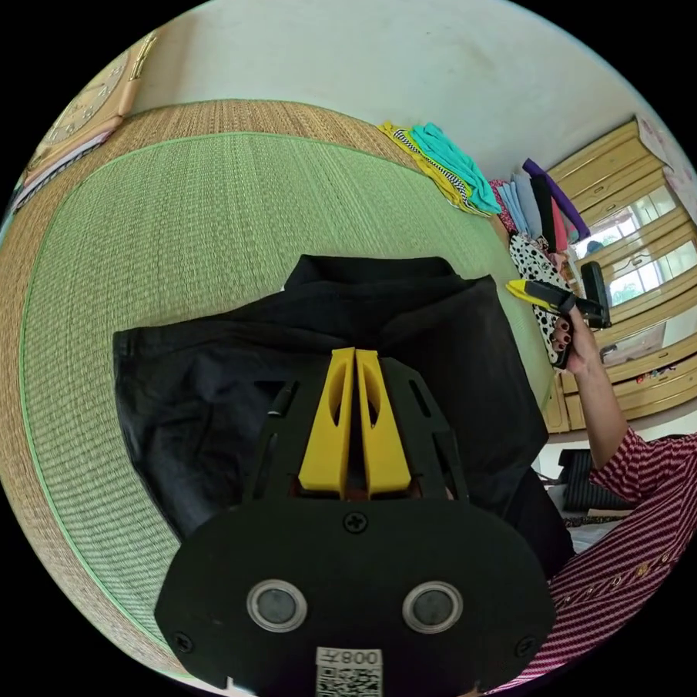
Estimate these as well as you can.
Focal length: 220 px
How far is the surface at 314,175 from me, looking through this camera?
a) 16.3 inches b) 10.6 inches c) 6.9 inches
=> b)
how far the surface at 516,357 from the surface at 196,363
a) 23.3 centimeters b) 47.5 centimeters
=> b)
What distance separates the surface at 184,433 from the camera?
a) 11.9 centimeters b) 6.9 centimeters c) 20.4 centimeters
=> a)
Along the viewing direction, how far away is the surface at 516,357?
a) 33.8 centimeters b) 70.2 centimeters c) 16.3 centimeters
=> a)
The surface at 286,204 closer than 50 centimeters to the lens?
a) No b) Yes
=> b)
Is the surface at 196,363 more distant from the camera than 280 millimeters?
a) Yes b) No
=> b)
